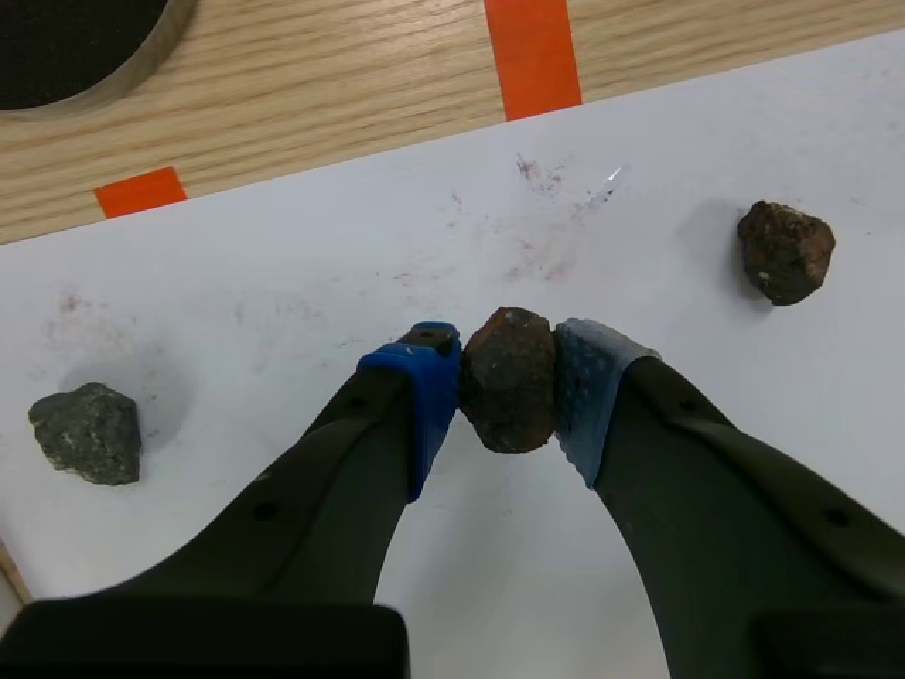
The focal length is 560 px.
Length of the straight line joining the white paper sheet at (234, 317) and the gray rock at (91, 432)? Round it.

about 4 centimetres

